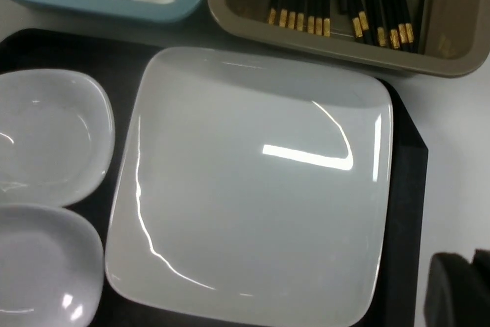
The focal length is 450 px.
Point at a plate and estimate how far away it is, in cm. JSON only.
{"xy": [247, 229], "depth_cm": 39.4}
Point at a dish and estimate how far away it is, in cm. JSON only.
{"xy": [45, 112], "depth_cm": 40.7}
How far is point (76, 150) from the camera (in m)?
0.402
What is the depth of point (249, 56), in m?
0.414
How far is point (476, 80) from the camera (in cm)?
44.8
